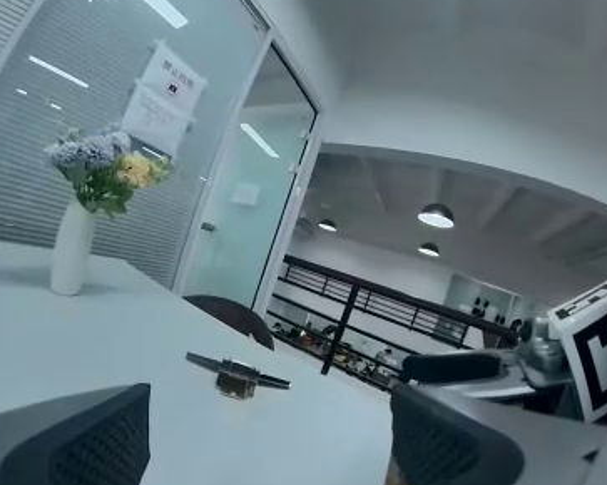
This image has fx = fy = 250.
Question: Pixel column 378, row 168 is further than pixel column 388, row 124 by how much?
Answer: 7 feet.

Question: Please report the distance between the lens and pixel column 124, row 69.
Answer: 3 feet.

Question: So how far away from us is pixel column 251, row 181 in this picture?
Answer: 6 feet.

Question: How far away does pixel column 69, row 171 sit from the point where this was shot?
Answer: 1 foot.

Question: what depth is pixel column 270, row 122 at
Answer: 6 feet.

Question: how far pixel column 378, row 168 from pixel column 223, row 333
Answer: 15 feet.

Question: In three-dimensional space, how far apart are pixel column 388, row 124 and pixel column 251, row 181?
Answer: 5 feet.

